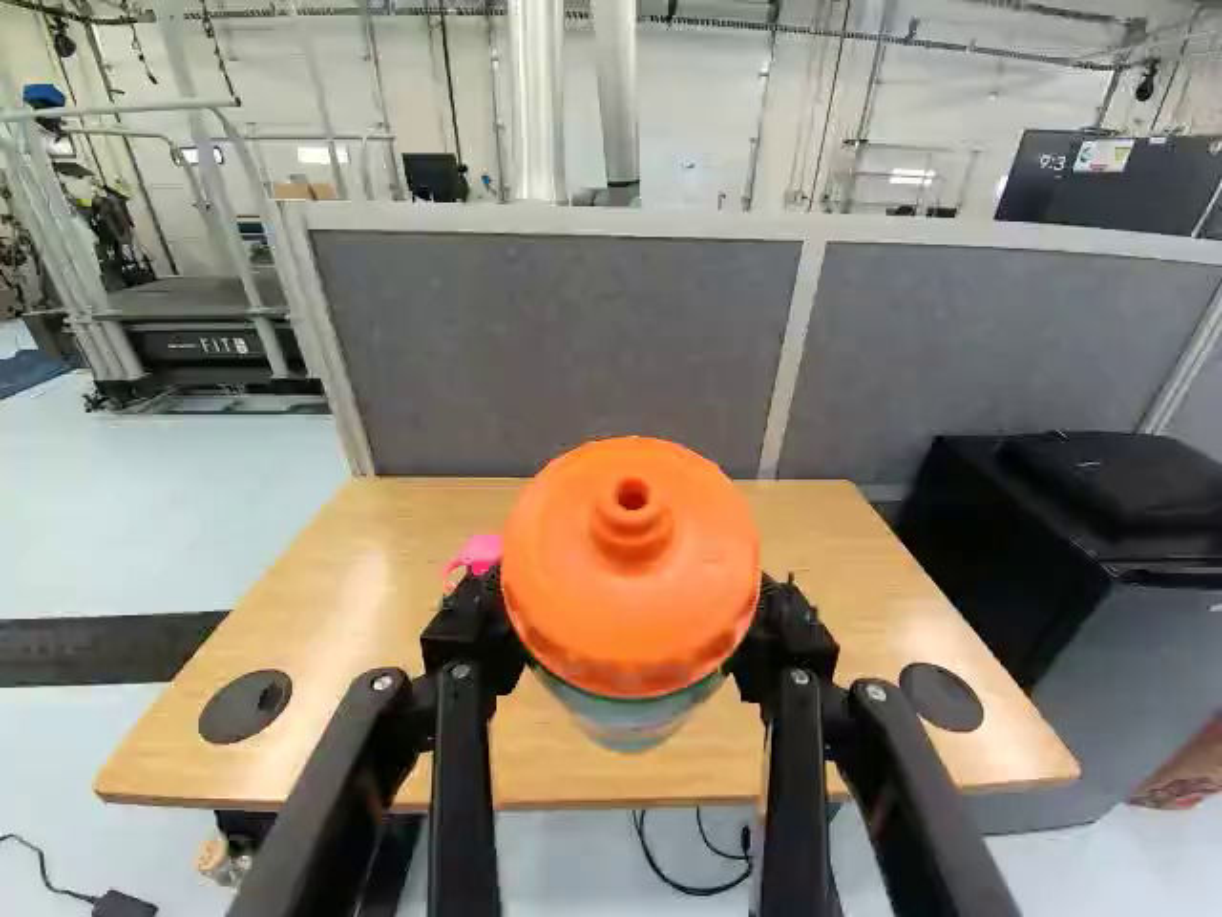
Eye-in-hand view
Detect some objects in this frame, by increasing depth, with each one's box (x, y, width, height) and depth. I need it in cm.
- black mini fridge: [895, 432, 327, 401]; 63.9 cm
- gray partition panel: [311, 231, 489, 245]; 85.7 cm
- gray partition panel: [779, 243, 443, 240]; 87.6 cm
- treadmill: [97, 267, 224, 136]; 261.4 cm
- black monitor: [403, 153, 67, 50]; 508.4 cm

